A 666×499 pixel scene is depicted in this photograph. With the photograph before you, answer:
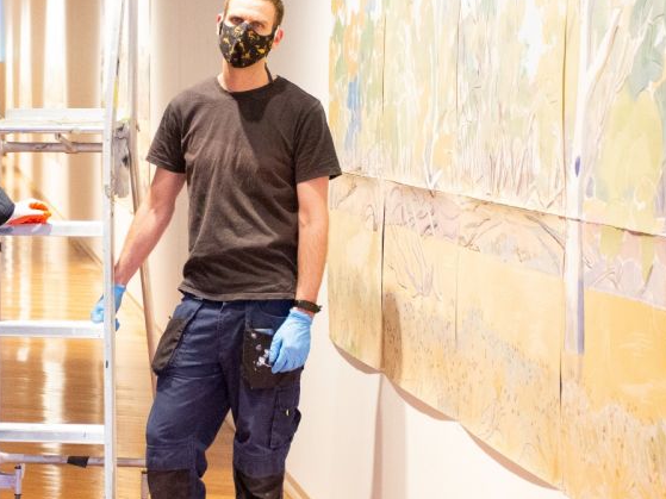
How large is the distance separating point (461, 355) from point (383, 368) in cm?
68

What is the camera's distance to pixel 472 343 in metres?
3.34

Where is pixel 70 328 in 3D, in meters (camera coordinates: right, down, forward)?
(-0.73, 0.22, 3.84)

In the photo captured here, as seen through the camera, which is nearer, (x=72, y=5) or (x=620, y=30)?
(x=620, y=30)

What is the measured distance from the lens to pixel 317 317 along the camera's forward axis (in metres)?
4.93

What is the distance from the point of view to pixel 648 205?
8.11ft

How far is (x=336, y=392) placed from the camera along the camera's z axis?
15.3ft

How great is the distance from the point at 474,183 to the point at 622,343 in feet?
2.64

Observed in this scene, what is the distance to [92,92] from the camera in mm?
12329

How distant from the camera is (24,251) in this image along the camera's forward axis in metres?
12.8

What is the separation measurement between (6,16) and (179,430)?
74.9ft

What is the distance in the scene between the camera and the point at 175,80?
7.63 meters

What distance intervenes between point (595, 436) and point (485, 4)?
1063 mm

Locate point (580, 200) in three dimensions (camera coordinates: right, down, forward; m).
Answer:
(0.48, -0.10, 2.75)

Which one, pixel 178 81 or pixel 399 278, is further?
pixel 178 81

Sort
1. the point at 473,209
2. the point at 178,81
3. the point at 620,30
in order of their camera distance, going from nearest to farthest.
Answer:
the point at 620,30, the point at 473,209, the point at 178,81

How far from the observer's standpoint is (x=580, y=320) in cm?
276

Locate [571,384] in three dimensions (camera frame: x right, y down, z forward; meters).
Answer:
(0.47, 0.27, 2.80)

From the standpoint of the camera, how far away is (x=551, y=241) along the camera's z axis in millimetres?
2890

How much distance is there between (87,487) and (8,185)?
1606cm

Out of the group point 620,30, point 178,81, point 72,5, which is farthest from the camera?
point 72,5

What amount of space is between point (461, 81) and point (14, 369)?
15.8ft
